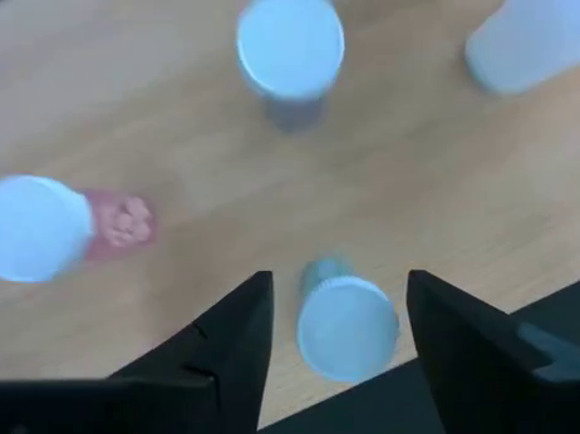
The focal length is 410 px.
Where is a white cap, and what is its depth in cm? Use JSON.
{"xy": [290, 39], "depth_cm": 9.9}
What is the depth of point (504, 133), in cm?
16.3
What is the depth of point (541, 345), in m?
0.065
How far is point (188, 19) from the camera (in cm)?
15.8
